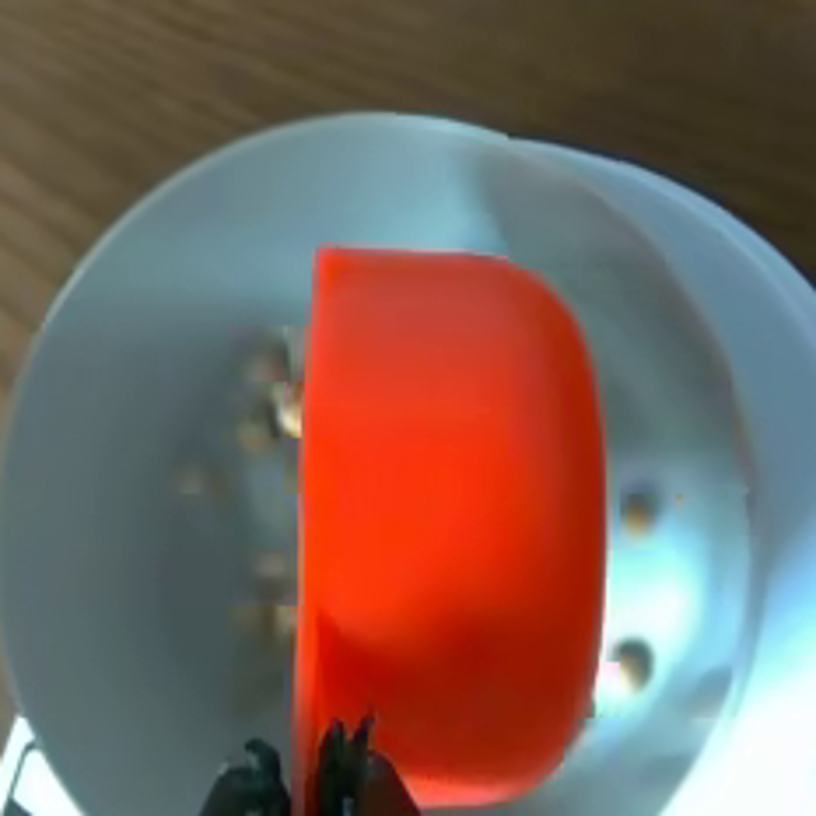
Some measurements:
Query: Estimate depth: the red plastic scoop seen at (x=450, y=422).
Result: about 11.0 cm
